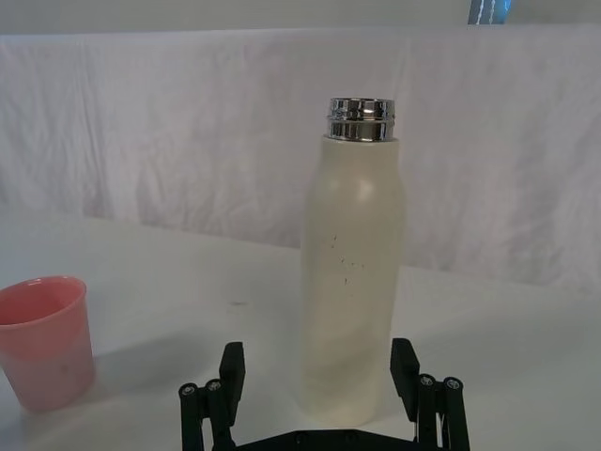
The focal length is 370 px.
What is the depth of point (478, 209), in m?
0.517
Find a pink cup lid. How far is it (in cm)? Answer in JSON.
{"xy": [42, 341], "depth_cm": 25.3}
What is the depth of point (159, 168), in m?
0.663
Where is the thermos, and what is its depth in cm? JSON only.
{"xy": [352, 276], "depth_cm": 21.7}
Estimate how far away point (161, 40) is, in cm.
58.5
